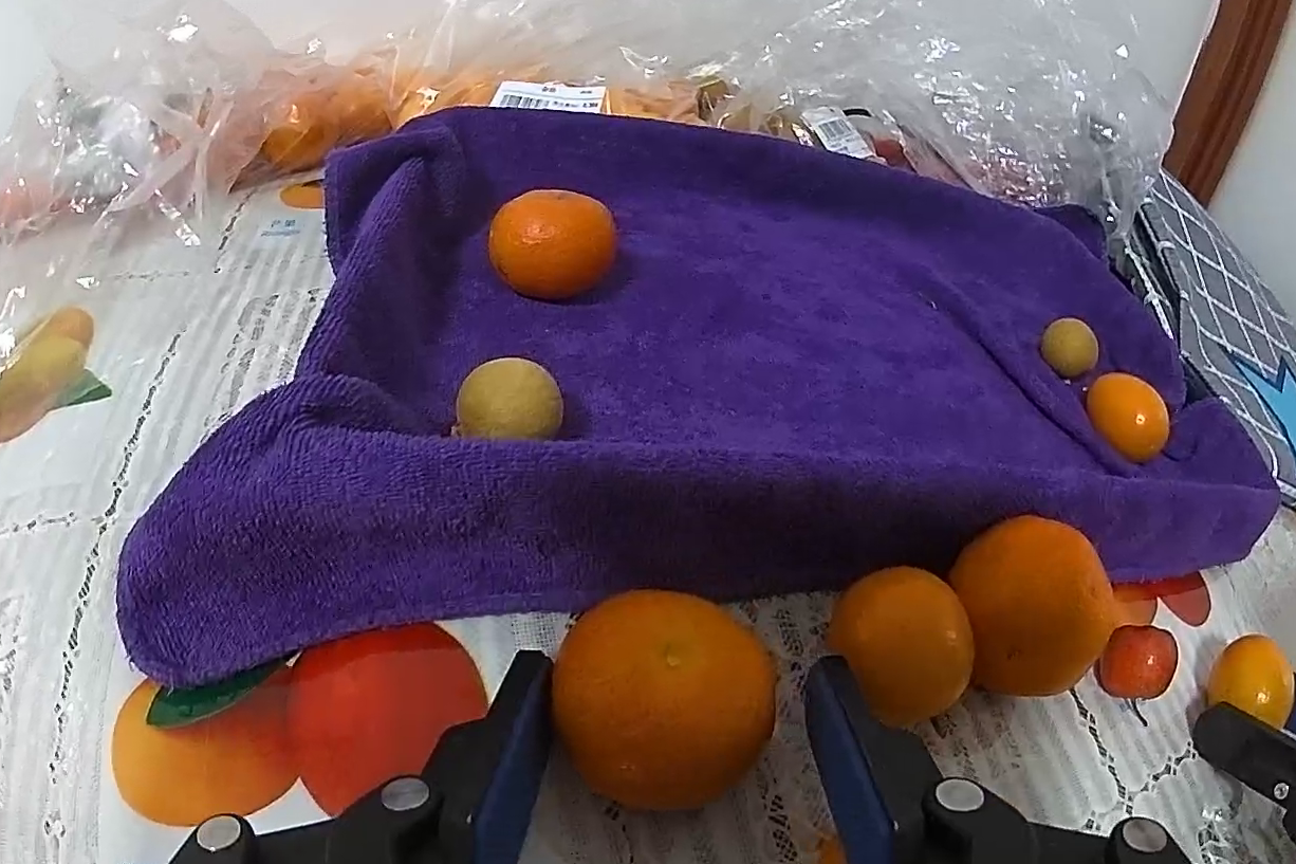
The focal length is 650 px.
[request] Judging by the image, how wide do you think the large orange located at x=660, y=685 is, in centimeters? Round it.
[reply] Approximately 4cm.
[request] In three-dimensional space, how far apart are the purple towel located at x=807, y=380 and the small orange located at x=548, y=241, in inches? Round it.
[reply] About 4in, straight-line.
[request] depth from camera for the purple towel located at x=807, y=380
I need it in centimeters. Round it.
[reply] The purple towel located at x=807, y=380 sits about 20cm away.
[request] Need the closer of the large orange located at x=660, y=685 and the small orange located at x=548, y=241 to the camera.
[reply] The large orange is closer.
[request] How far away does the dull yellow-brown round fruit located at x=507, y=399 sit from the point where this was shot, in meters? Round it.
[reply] Roughly 0.14m from the viewpoint.
